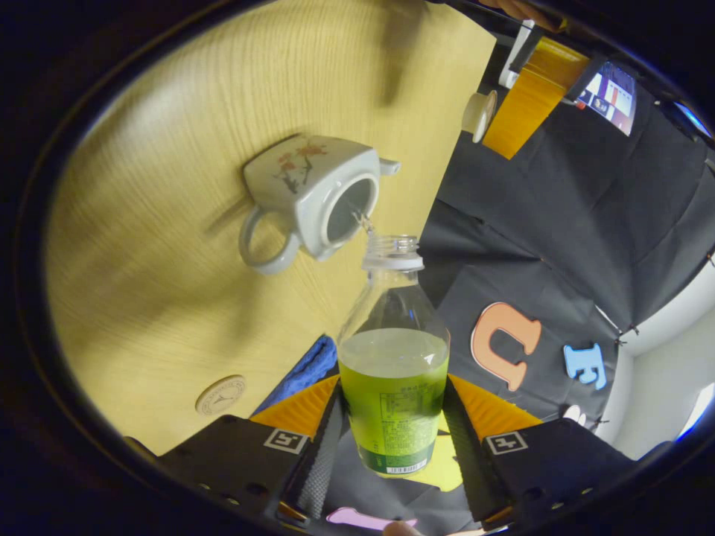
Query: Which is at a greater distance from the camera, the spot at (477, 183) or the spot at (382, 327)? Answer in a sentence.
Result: The spot at (477, 183) is more distant.
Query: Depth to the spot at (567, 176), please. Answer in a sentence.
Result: The depth is 23.1 inches.
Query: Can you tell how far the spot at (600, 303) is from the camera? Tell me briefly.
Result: Roughly 23.0 inches.
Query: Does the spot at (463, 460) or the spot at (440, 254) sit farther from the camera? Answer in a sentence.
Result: The spot at (440, 254) is deeper.
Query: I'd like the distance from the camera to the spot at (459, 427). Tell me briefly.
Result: About 3.2 inches.
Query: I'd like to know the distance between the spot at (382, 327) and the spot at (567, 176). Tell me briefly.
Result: About 38.1 inches apart.
